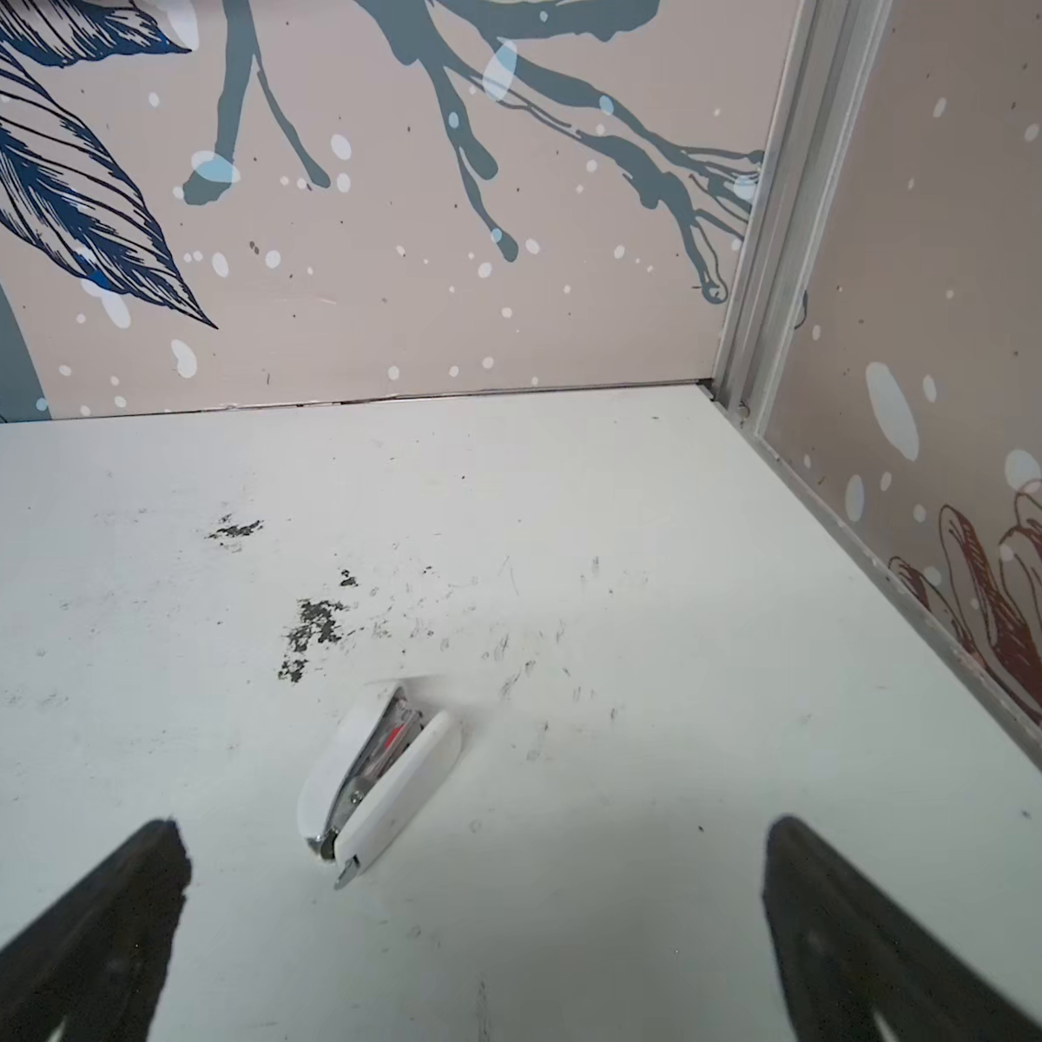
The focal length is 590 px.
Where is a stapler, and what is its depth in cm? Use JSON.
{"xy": [385, 761], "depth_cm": 20.1}
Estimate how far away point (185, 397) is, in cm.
47.5
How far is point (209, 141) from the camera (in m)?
0.390
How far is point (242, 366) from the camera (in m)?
0.469
